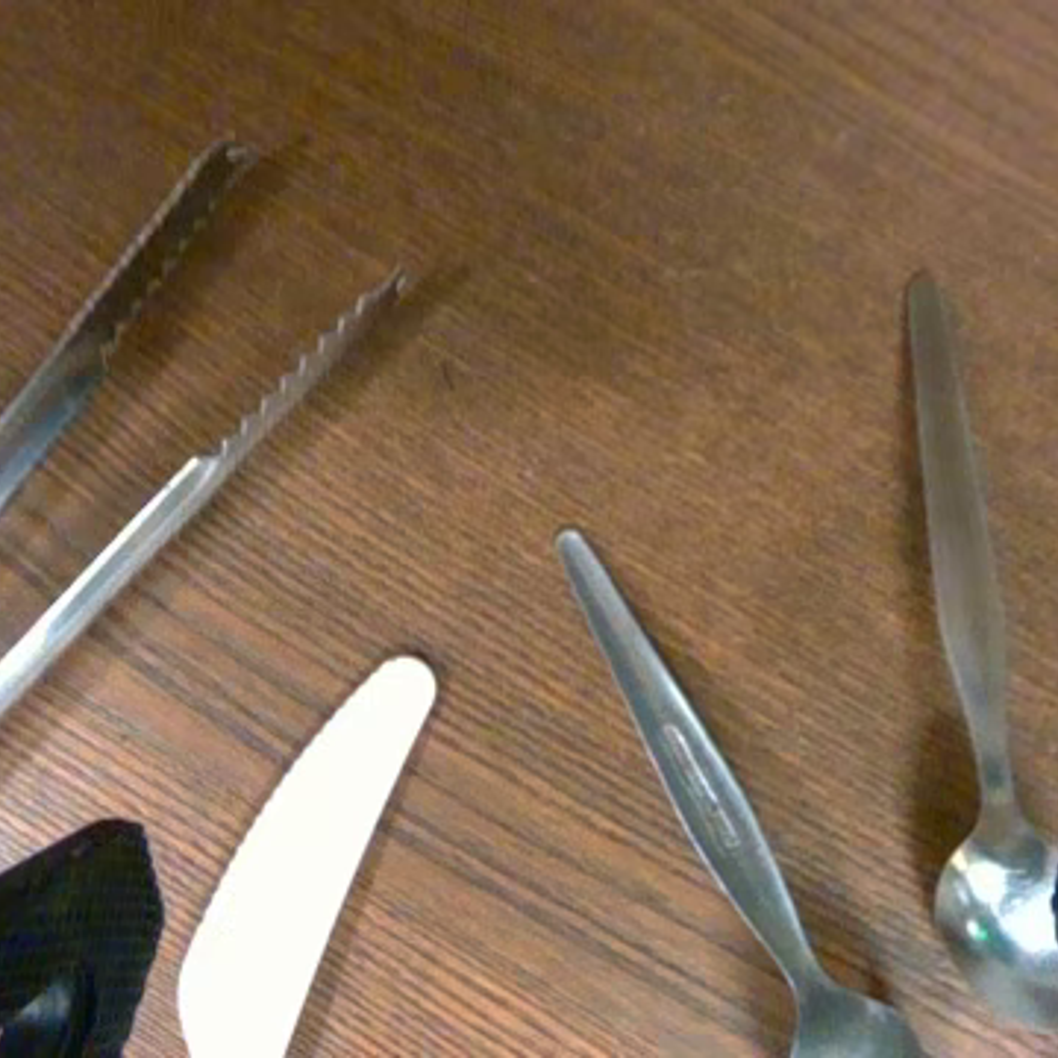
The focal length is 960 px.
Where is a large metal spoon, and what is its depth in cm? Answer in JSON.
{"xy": [994, 915], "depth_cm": 16.9}
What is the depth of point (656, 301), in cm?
18.6
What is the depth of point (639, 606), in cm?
17.9
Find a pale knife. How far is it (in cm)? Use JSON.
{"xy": [254, 953], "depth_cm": 17.2}
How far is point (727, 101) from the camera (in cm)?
19.1
